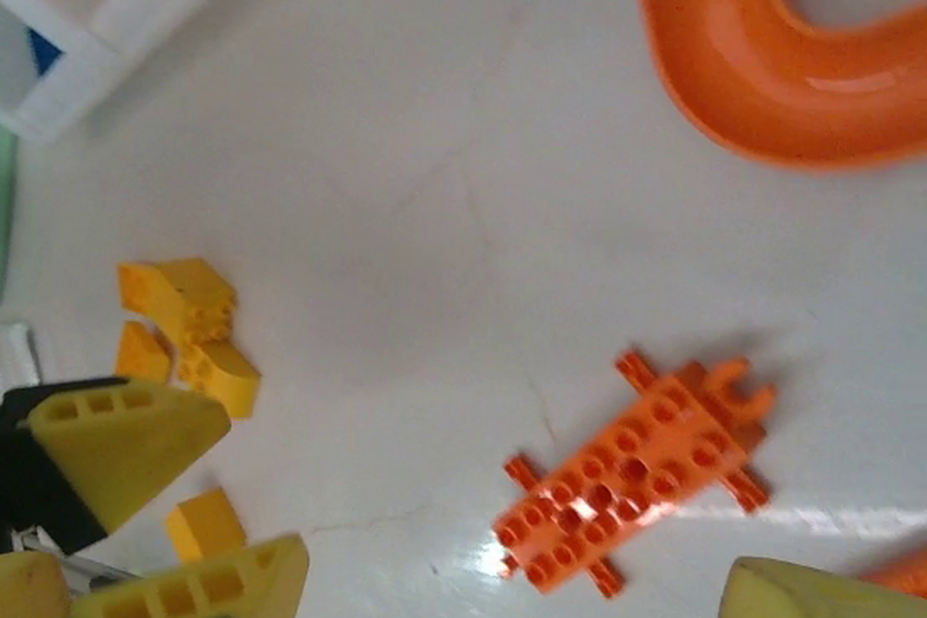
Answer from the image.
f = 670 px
What left/right and up/down correction puts the orange curved arch dead ahead of the jaws? 9.8 centimetres right; 5.6 centimetres up.
Question for the scene: gripper goes 20 centimetres ahead in its facing direction — is the orange curved arch still beyond it? No.
